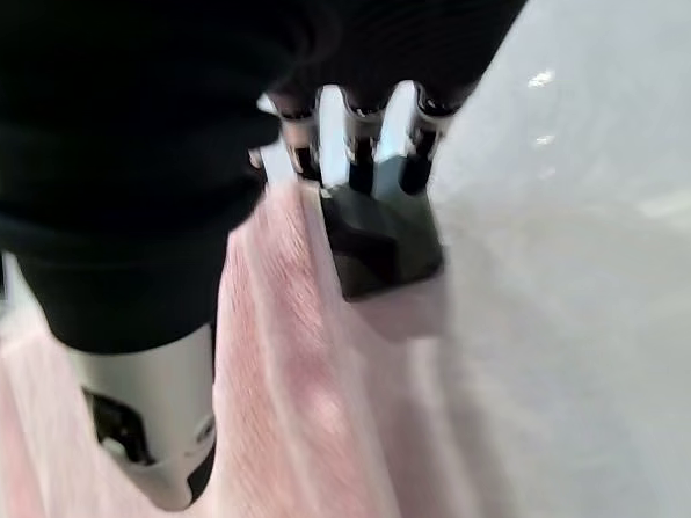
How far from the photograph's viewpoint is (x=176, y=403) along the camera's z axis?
74 mm

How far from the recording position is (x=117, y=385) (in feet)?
0.215

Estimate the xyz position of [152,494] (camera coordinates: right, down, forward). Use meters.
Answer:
(-0.047, 0.057, 0.084)

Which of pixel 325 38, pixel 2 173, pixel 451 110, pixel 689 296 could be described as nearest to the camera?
pixel 2 173

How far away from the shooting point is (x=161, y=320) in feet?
0.204

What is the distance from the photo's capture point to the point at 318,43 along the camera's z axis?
66 millimetres

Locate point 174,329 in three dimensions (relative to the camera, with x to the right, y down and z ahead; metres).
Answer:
(-0.031, 0.013, 0.065)

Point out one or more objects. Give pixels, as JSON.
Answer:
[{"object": "bracket", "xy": [379, 243]}]

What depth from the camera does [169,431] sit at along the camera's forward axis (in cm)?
7.6

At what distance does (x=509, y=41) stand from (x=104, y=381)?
276 mm

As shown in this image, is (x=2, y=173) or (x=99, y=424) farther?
(x=99, y=424)

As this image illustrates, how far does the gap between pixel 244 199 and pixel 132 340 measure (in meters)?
0.031

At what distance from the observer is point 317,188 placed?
0.186m

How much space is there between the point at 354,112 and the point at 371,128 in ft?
0.055

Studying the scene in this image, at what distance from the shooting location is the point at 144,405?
0.070 metres

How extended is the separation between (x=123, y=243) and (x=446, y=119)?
0.118 meters

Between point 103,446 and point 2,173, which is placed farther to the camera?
point 103,446

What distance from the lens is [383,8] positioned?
68 millimetres
